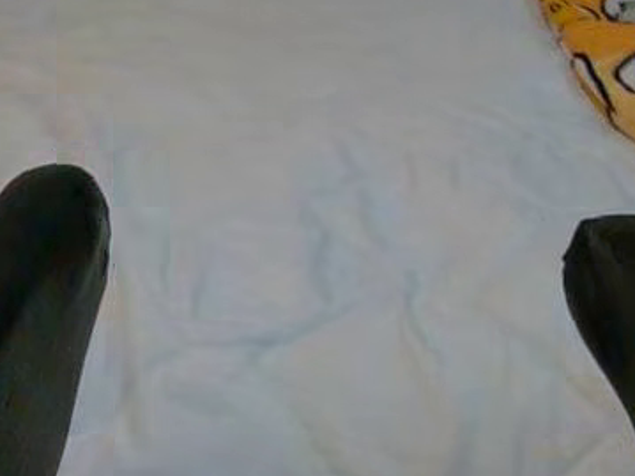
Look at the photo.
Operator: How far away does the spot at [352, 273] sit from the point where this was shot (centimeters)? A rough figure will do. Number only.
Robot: 39
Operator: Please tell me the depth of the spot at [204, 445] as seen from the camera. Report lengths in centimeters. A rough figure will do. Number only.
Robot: 31
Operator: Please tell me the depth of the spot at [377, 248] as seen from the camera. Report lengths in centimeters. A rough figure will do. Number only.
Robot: 41
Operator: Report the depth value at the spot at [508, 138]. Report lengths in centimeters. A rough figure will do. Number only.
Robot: 51
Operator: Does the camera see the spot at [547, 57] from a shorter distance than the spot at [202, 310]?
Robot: No
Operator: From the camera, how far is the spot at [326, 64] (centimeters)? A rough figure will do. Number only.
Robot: 64
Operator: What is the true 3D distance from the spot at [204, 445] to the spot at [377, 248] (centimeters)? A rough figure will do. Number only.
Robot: 15
